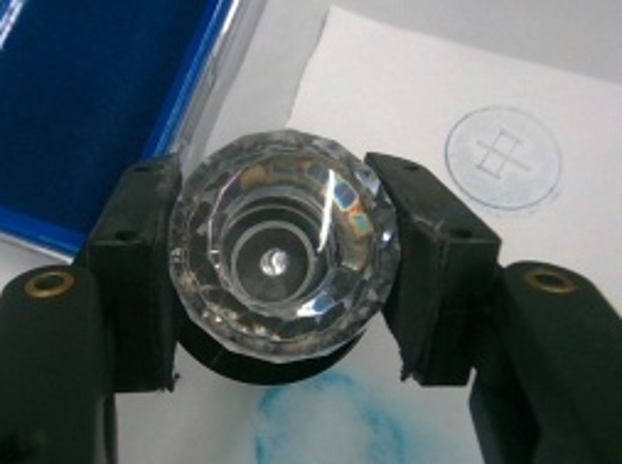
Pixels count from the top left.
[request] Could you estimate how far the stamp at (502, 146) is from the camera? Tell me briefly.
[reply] In this image, the depth of the stamp at (502, 146) is roughly 18.8cm.
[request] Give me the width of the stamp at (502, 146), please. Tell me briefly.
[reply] A grasp on the stamp at (502, 146) requires a jaw opening of about 4.0cm.
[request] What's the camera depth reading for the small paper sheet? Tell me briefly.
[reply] The small paper sheet lies at roughly 18.4cm from the camera.
